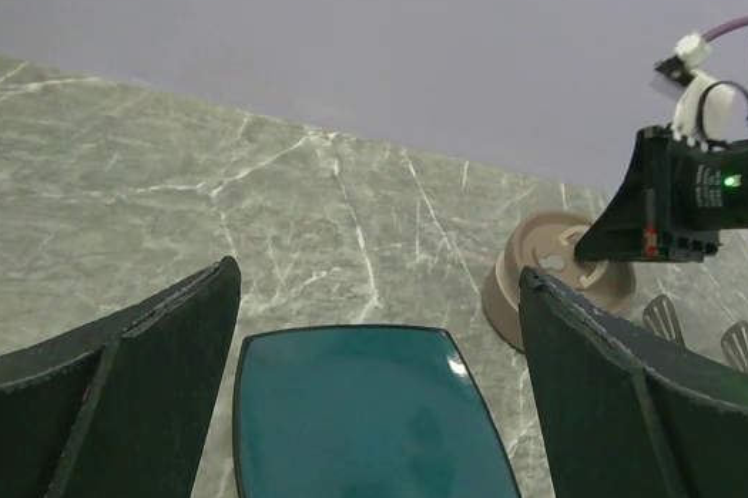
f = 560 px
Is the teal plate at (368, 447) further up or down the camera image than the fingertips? In the camera image, the teal plate at (368, 447) appears further down.
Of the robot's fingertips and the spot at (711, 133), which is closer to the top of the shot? The spot at (711, 133) is nearer the top of the shot than the robot's fingertips.
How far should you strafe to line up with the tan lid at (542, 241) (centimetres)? 13.1 cm right, roughly.
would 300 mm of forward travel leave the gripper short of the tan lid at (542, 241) no
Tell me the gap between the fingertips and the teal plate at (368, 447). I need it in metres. I'd put it at 0.264 m.
